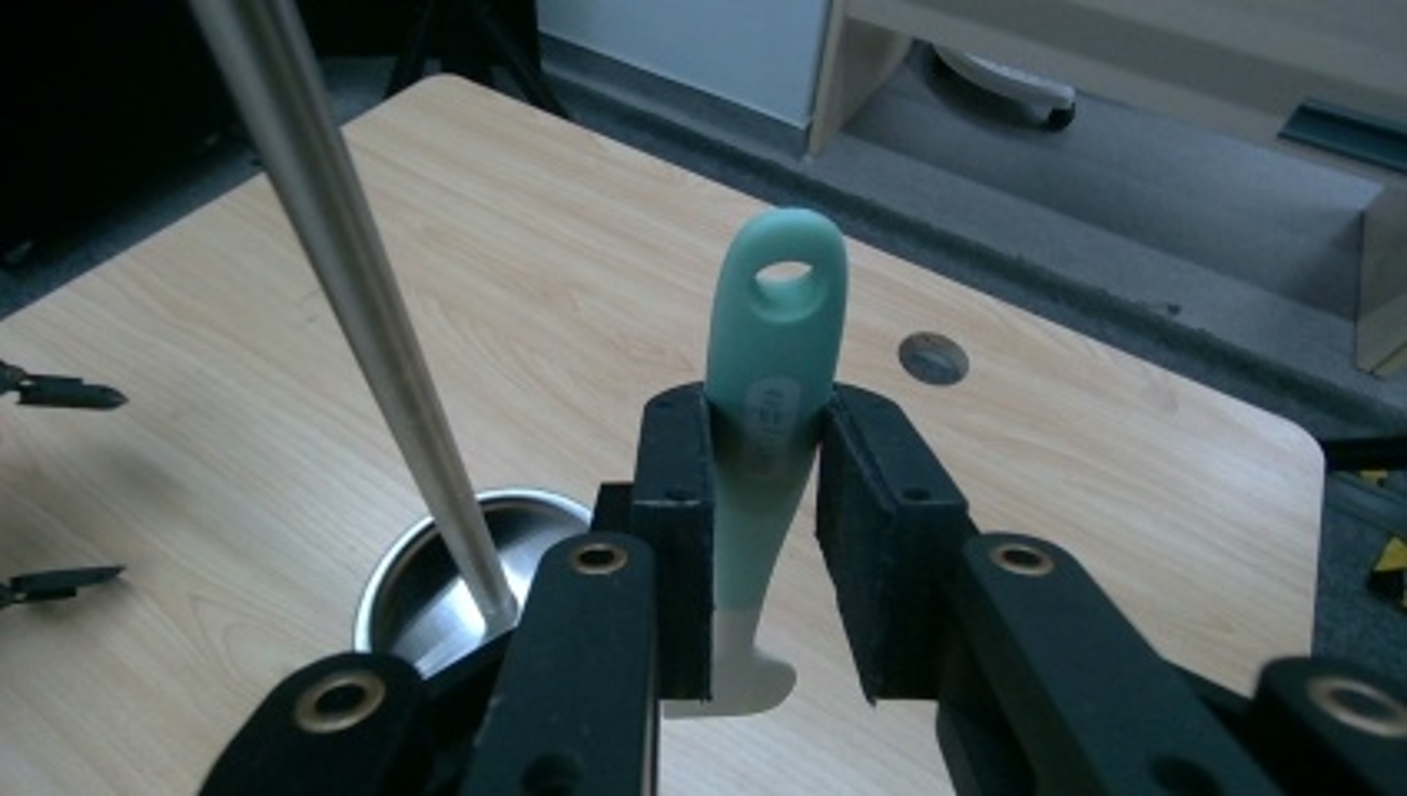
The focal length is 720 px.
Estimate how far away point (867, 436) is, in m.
0.091
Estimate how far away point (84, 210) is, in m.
1.321
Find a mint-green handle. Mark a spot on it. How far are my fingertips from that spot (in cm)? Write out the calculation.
Where the fingertips would meet: at (759, 439), depth ≈ 11.2 cm
Mint-green handle: at (778, 316), depth ≈ 9.2 cm
Ahead = object depth − fingertip depth = 9.2 − 11.2 = -2.0 cm
Right of the fingertips ≈ 0.1 cm
Down from the fingertips ≈ -1.7 cm
Total distance = √(ahead² + right² + down²) = √((-2.0)² + 0.1² + (-1.7)²) = 2.6 cm
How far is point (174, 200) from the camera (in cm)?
144.1
